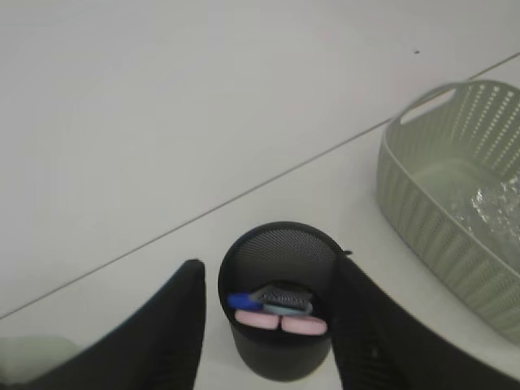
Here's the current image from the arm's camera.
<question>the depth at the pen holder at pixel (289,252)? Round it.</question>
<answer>27 centimeters</answer>
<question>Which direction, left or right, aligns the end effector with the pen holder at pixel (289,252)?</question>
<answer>right</answer>
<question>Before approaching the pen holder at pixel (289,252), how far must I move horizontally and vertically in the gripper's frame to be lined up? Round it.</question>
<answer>right 2 centimeters; down 7 centimeters</answer>
